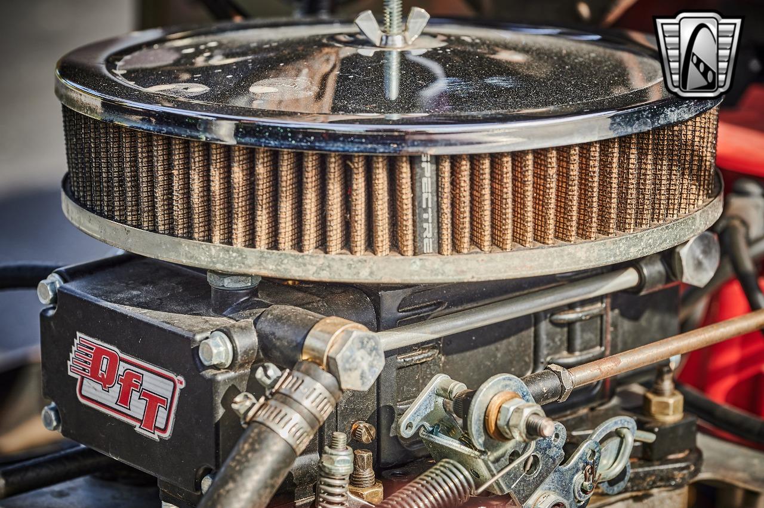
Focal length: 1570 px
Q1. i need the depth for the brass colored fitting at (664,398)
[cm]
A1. about 72.6 centimeters

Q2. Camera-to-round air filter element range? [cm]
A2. about 58.4 centimeters

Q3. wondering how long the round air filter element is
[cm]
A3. about 25.4 centimeters

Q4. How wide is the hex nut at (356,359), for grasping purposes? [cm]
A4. about 2.2 centimeters

